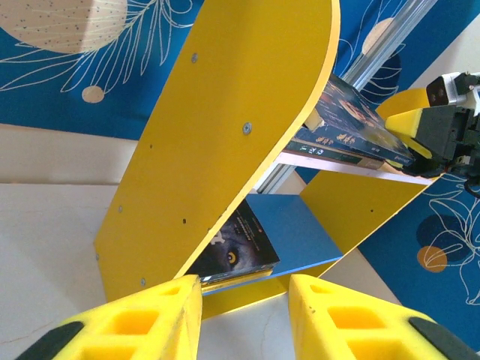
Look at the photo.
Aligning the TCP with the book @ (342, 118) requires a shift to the right.
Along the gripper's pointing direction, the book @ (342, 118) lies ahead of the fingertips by 0.211 metres.
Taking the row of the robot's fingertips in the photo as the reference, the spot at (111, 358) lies below it.
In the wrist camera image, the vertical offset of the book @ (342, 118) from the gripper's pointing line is 0.003 metres up.
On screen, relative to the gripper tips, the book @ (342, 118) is higher.
